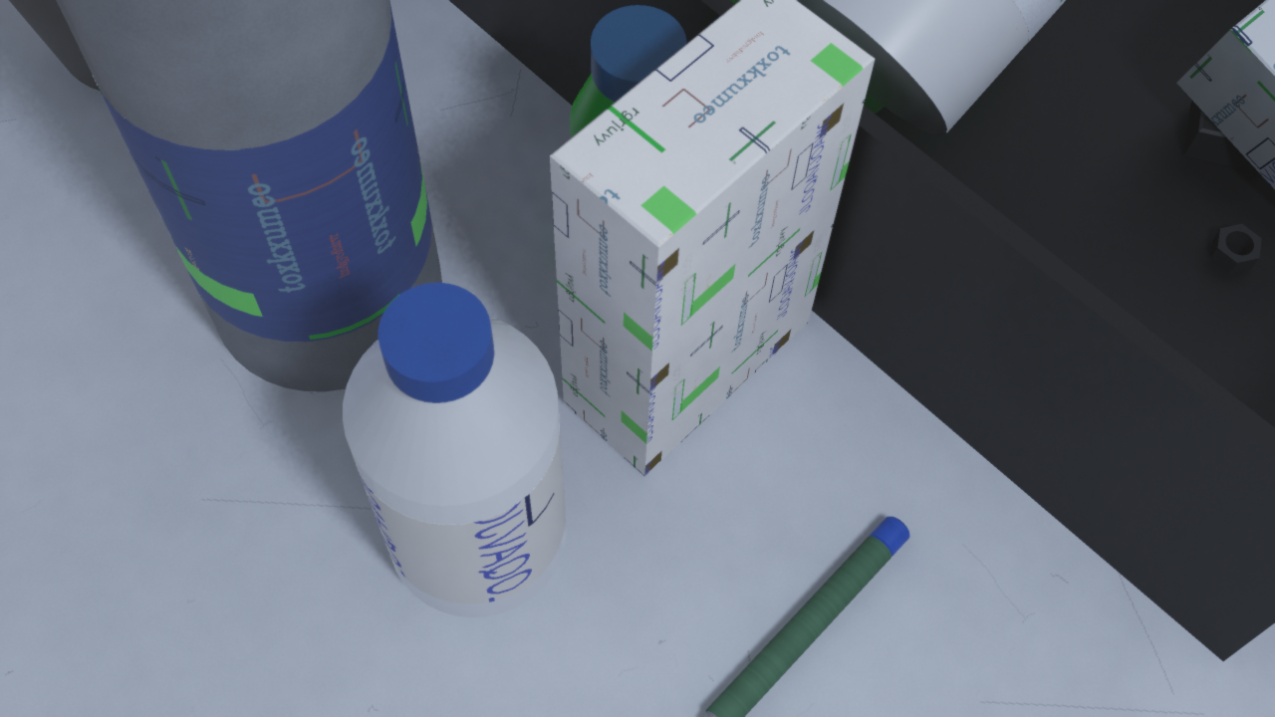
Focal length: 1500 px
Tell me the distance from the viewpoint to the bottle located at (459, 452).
41.7 centimetres

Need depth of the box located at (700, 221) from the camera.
41.3 centimetres

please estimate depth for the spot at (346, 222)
46.9 centimetres

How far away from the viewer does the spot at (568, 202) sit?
42.7 centimetres

